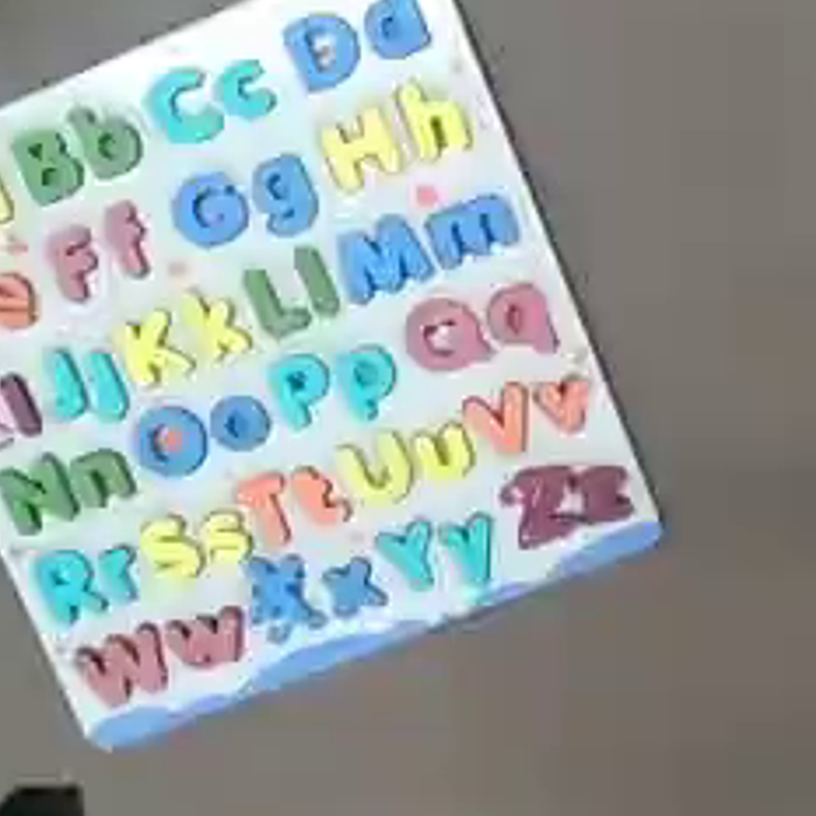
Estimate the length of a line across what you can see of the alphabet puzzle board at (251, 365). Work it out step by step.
Actual size: about 30.1 cm
Edges: (126, 54), (367, 652)
Size in pixels = sqrt((367 - 126)^2 + (652 - 54)^2) = 645 px
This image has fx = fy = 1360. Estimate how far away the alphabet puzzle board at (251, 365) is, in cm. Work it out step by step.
Depth = focal length * actual size / size in pixels = 1360 * 30.1 / 645 = 63.5 cm
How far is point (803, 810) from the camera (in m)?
0.672
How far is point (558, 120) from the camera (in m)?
0.620
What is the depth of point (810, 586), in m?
0.654
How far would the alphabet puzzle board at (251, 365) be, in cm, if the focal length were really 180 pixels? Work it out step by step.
Depth = focal length * actual size / size in pixels = 180 * 30.1 / 645 = 8.4 cm
